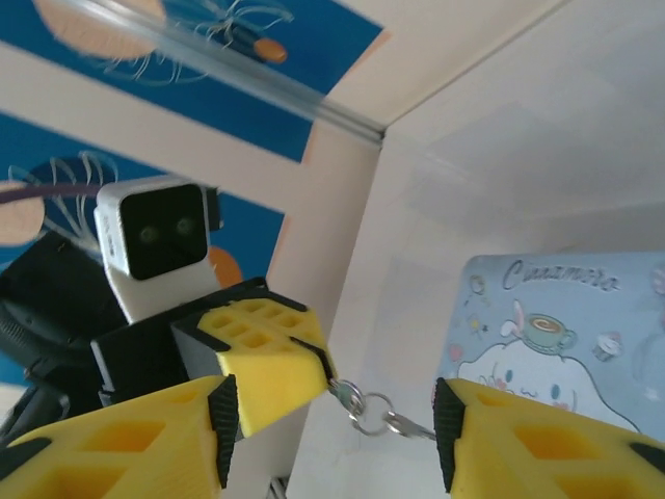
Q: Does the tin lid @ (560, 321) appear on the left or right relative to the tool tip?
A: right
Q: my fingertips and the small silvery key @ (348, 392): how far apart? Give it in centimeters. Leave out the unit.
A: 6.2
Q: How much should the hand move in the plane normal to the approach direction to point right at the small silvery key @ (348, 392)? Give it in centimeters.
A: right 0.5 / down 4.4
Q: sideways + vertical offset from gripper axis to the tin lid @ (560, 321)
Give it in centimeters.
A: right 13.3 / down 7.3
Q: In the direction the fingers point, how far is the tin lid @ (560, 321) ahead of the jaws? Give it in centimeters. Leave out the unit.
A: 12.7
